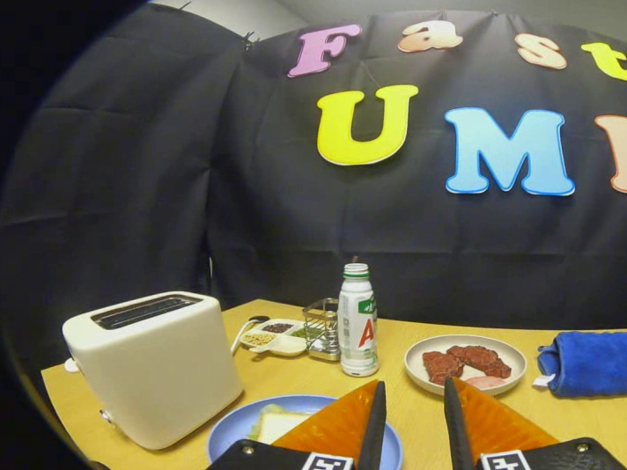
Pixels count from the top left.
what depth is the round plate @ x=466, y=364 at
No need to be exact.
36 centimeters

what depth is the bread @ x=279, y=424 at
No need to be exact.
24 centimeters

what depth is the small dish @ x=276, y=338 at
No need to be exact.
53 centimeters

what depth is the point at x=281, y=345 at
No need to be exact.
50 centimeters

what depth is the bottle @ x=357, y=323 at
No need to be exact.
39 centimeters

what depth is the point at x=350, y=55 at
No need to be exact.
82 centimeters

